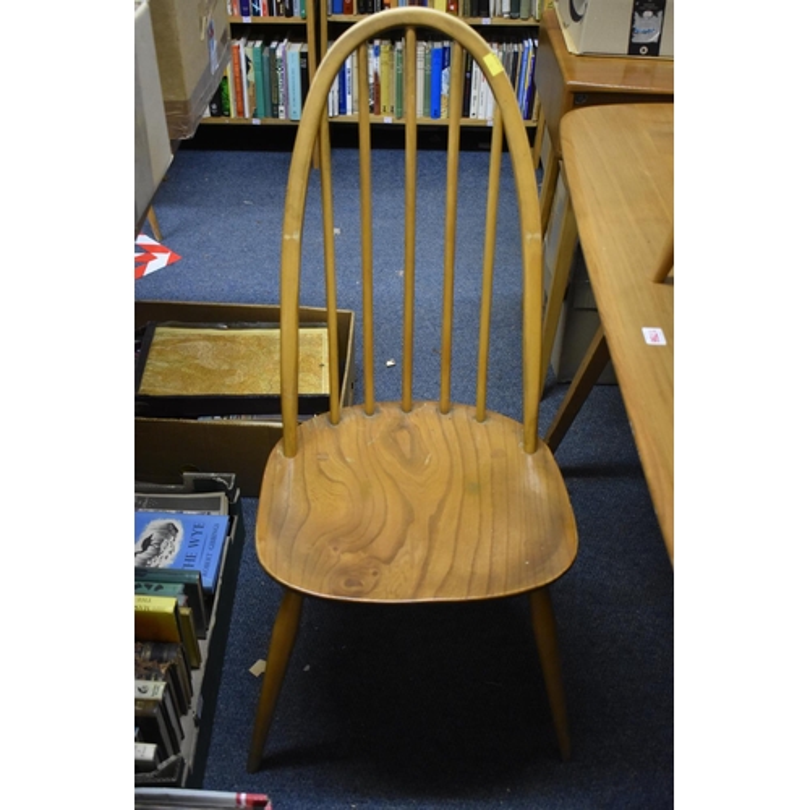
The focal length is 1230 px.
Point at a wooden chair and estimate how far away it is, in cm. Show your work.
Position in the image: (410, 454)
Edge pixels: (255, 765), (417, 7)
Apparent size = sqrt((417 - 255)^2 + (765 - 7)^2) = 775 px
Physical size: about 99.1 cm
Depth = focal length * physical size / apparent size = 1230 * 99.1 / 775 = 157.3 cm
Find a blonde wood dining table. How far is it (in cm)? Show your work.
Position in the image: (630, 272)
Edge pixels: (614, 107), (673, 564)
Apparent size = sqrt((673 - 614)^2 + (564 - 107)^2) = 461 px
Physical size: about 60.2 cm
Depth = focal length * physical size / apparent size = 1230 * 60.2 / 461 = 160.6 cm
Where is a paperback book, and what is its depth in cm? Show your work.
Position in the image: (182, 543)
Edge pixels: (135, 533), (224, 551)
Apparent size = sqrt((224 - 135)^2 + (551 - 533)^2) = 91 px
Physical size: about 13.6 cm
Depth = focal length * physical size / apparent size = 1230 * 13.6 / 91 = 183.8 cm
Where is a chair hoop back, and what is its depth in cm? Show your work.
Position in the image: (300, 188)
Edge pixels: (407, 409), (410, 7)
Apparent size = sqrt((410 - 407)^2 + (409 - 7)^2) = 402 px
Physical size: about 49.9 cm
Depth = focal length * physical size / apparent size = 1230 * 49.9 / 402 = 152.7 cm
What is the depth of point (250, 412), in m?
2.057
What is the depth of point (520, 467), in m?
1.638
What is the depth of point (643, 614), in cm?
196.7
